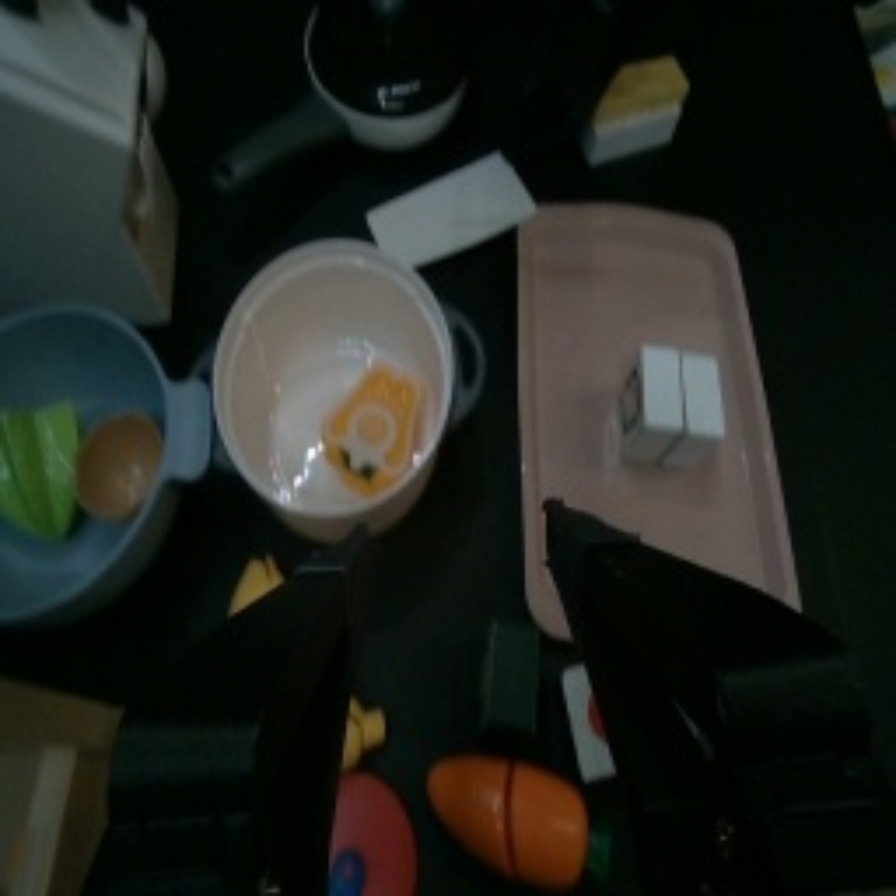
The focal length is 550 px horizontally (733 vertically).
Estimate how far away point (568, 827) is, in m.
0.237
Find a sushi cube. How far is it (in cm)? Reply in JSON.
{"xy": [673, 404], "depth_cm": 30.4}
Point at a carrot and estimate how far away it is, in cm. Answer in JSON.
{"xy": [509, 813], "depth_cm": 23.7}
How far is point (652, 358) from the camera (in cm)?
31.1
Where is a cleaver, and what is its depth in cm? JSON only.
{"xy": [449, 211], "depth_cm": 39.2}
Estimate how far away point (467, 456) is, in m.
0.336
